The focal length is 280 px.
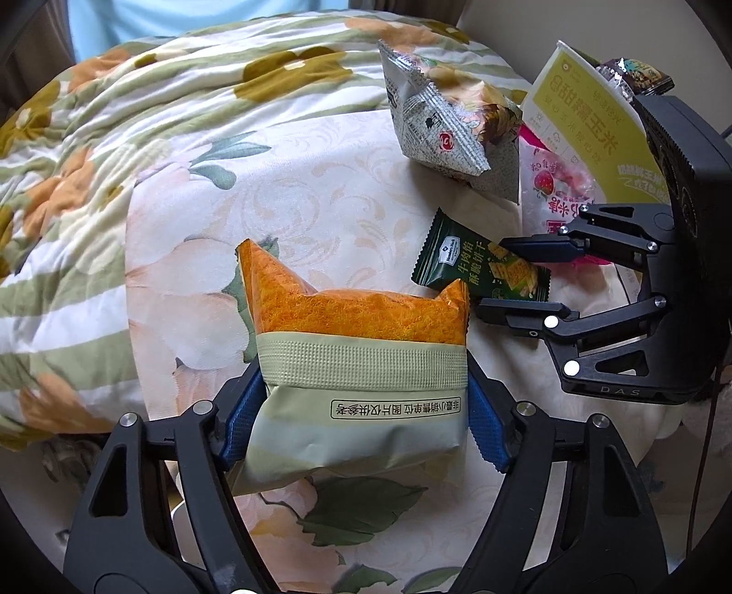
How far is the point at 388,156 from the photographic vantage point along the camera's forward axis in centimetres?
20.7

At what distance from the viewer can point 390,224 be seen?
0.185m

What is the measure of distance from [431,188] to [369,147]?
0.195ft

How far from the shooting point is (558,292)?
0.630ft

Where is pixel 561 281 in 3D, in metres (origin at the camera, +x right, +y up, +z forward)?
(0.164, -0.001, 0.196)

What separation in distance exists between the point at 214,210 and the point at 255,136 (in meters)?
0.083

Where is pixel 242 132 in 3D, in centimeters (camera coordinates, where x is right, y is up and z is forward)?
(-22.4, 26.8, 42.5)

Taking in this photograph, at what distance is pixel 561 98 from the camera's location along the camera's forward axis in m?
0.205

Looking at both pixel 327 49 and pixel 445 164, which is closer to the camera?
pixel 445 164

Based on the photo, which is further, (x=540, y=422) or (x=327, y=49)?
(x=327, y=49)

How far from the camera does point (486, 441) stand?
0.251 feet

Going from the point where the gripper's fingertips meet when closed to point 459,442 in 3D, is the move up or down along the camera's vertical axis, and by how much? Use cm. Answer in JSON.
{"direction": "down", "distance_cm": 2.7}

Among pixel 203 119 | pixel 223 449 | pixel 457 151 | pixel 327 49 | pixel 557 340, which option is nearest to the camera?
pixel 223 449

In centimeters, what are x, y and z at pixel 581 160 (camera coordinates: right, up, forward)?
(23.5, 13.0, 21.9)

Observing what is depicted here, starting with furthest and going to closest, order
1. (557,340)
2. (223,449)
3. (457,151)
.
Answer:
(457,151) > (557,340) > (223,449)

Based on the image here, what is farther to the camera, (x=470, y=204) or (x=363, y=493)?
(x=470, y=204)

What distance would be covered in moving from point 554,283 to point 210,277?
25.1 cm

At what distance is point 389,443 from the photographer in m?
0.082

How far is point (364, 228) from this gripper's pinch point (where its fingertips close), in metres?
0.084

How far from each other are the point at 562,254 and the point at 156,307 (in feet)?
0.846

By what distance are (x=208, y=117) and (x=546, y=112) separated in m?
0.574

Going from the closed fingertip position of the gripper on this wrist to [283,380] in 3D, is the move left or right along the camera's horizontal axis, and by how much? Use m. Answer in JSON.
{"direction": "left", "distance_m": 0.025}

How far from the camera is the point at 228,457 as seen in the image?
0.201ft

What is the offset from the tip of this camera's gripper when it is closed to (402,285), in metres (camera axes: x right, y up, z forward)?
(0.022, 0.031, 0.039)

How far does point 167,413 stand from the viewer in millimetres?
114

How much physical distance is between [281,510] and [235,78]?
0.755 m

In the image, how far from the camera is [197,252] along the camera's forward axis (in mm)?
154
